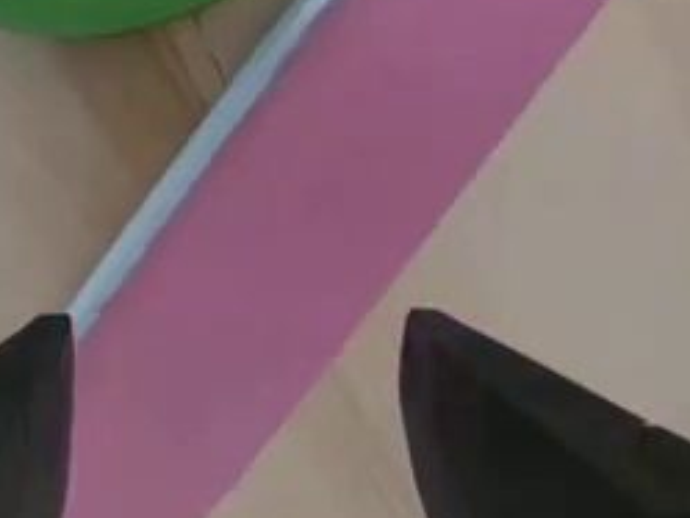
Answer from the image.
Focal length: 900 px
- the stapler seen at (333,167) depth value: 0.125 m.
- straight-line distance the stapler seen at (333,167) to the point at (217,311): 0.027 m.
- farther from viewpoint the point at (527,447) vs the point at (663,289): The point at (663,289).
